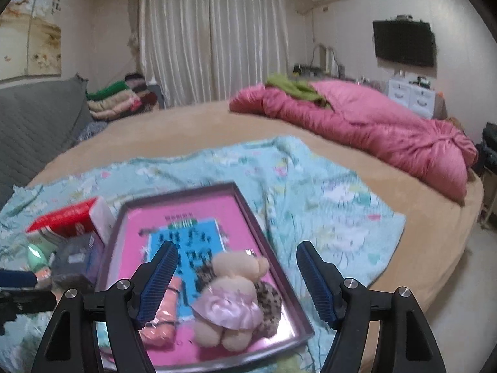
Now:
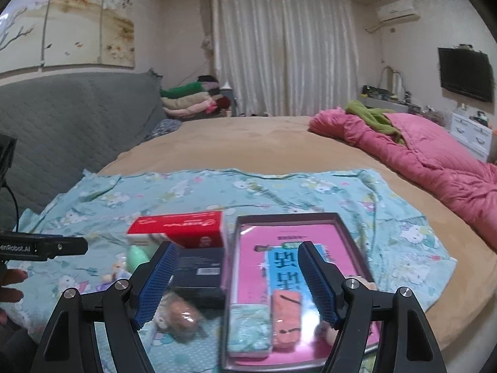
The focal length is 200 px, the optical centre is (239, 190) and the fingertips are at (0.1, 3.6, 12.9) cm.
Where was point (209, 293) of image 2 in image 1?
[75, 280]
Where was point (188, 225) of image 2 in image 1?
[68, 215]
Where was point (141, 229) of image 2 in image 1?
[35, 227]
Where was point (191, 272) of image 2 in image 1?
[65, 261]
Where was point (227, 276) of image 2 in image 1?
[100, 263]
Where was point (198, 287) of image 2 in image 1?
[67, 274]
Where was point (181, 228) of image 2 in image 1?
[61, 219]
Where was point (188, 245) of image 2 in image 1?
[69, 236]
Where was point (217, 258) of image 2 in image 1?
[85, 244]
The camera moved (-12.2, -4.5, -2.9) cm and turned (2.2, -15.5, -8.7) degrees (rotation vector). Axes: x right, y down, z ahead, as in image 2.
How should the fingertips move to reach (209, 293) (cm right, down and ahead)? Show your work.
In image 1: (75, 280)
Lens distortion: too large to triangulate
Depth ≈ 24.3 cm
Right of the camera ≈ -4.1 cm
Down from the camera ≈ 13.9 cm
Offset = (right, down, depth) − fingertips = (-4.1, 13.9, 24.3) − (0.1, 3.6, 12.9) = (-4.2, 10.3, 11.4) cm
Between the fingers? no
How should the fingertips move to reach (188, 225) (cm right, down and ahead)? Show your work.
In image 1: (68, 215)
Lens distortion: too large to triangulate
Depth ≈ 32.2 cm
Right of the camera ≈ -8.4 cm
Down from the camera ≈ 5.7 cm
Offset = (right, down, depth) − fingertips = (-8.4, 5.7, 32.2) − (0.1, 3.6, 12.9) = (-8.5, 2.1, 19.3) cm
Between the fingers? no
